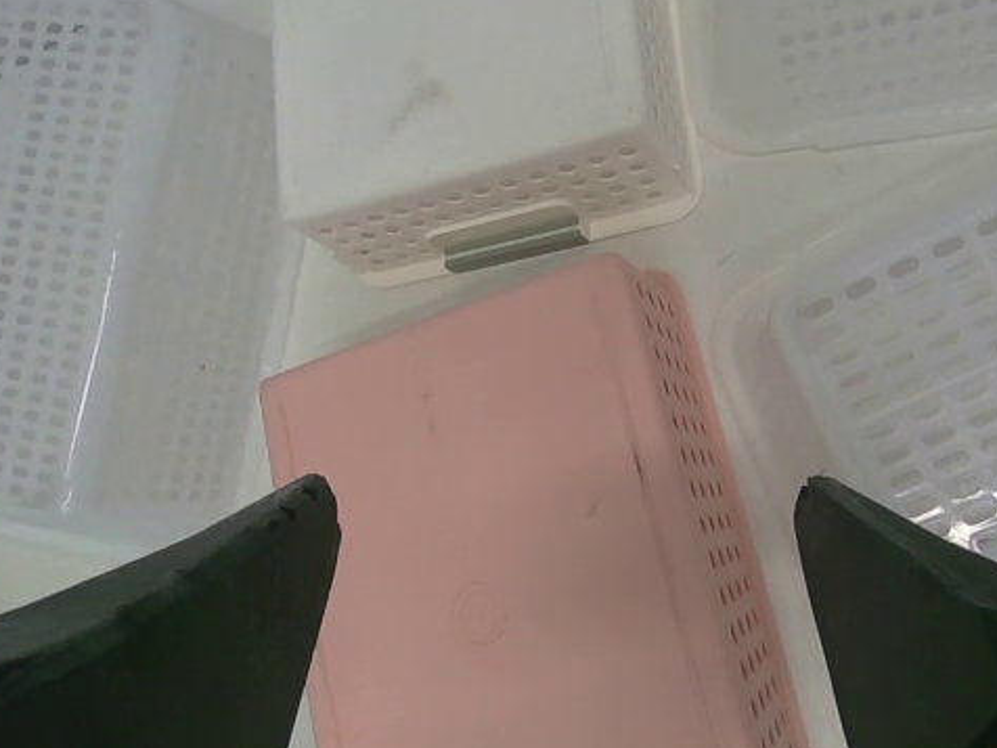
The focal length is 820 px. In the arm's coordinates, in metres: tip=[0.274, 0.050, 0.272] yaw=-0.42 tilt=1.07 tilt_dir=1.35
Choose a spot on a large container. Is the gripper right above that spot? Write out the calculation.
Large container: pixel (556, 705)
Spot straight below the gripper: (757, 514)
Offset right in the image ≈ -0.069 m
Offset up in the image ≈ -0.076 m
Image right, in the arm's axes = (cos(yaw), sin(yaw)) = (cos(-0.42), sin(-0.42)) = (0.913, -0.408)
Image up, in the arm's axes = (-sin(yaw), cos(yaw)) = (0.408, 0.913)
Move = offset right × image right + offset up × image up = -0.069 × (0.913, -0.408) + (-0.076) × (0.408, 0.913) = (-0.094, -0.041) m
Goal = tip + move = (0.274, 0.050) + (-0.094, -0.041) = (0.180, 0.009) m
Length of the move = √((-0.094)² + (-0.041)²) = 0.103 m
Lined up (within 0.02 m)? 0.103 ≥ 0.02, so no
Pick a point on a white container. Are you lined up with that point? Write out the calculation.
White container: pixel (480, 99)
Spot straight below the gripper: (757, 514)
Offset right in the image ≈ -0.107 m
Offset up in the image ≈ 0.185 m
Image right, in the arm's axes = (cos(yaw), sin(yaw)) = (cos(-0.42), sin(-0.42)) = (0.913, -0.408)
Image up, in the arm's axes = (-sin(yaw), cos(yaw)) = (0.408, 0.913)
Move = offset right × image right + offset up × image up = -0.107 × (0.913, -0.408) + 0.185 × (0.408, 0.913) = (-0.022, 0.213) m
Goal = tip + move = (0.274, 0.050) + (-0.022, 0.213) = (0.252, 0.263) m
Length of the move = √((-0.022)² + 0.213²) = 0.214 m
Lined up (within 0.02 m)? 0.214 ≥ 0.02, so no
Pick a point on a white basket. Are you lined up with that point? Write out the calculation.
White basket: pixel (99, 254)
Spot straight below the gripper: (757, 514)
Offset right in the image ≈ -0.336 m
Offset up in the image ≈ 0.138 m
Image right, in the arm's axes = (cos(yaw), sin(yaw)) = (cos(-0.42), sin(-0.42)) = (0.913, -0.408)
Image up, in the arm's axes = (-sin(yaw), cos(yaw)) = (0.408, 0.913)
Move = offset right × image right + offset up × image up = -0.336 × (0.913, -0.408) + 0.138 × (0.408, 0.913) = (-0.250, 0.263) m
Goal = tip + move = (0.274, 0.050) + (-0.250, 0.263) = (0.024, 0.313) m
Length of the move = √((-0.250)² + 0.263²) = 0.363 m
Lined up (within 0.02 m)? 0.363 ≥ 0.02, so no
